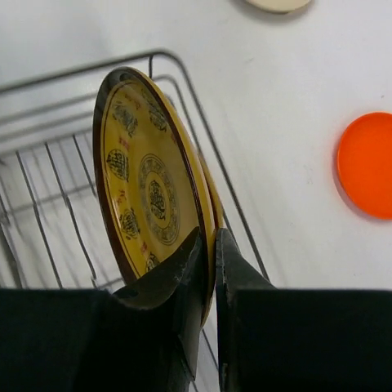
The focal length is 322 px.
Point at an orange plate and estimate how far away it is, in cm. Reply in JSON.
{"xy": [384, 165], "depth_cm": 44.8}
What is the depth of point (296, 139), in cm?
43.1
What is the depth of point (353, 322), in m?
0.03
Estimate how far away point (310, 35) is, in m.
0.45
